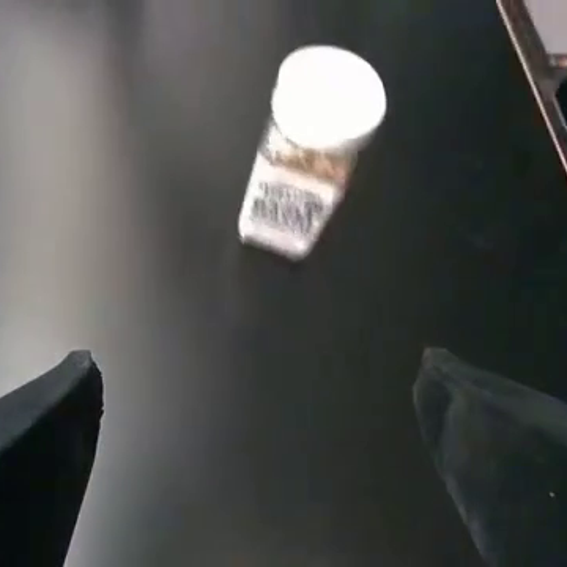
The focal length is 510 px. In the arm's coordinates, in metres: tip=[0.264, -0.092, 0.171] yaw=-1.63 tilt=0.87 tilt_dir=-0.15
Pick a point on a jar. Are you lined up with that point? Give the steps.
Jar: pixel (315, 142)
Spot straight below the gripper: (197, 488)
Error right in the picture ≈ 0.036 m
Error up in the picture ≈ 0.115 m
Picture right, in the arm's axes = (cos(yaw), sin(yaw)) = (cos(-1.63), sin(-1.63)) = (-0.059, -0.998)
Picture up, in the arm's axes = (-sin(yaw), cos(yaw)) = (0.998, -0.059)
Move = error right * picture right + error up * picture up = 0.036 * (-0.059, -0.998) + 0.115 * (0.998, -0.059) = (0.113, -0.043) m
New position = tip + move = (0.264, -0.092) + (0.113, -0.043) = (0.377, -0.135) m
Distance to move = sqrt(0.113^2 + (-0.043)^2) = 0.121 m
Lined up (within 0.02 m)? 0.121 >= 0.02, so no
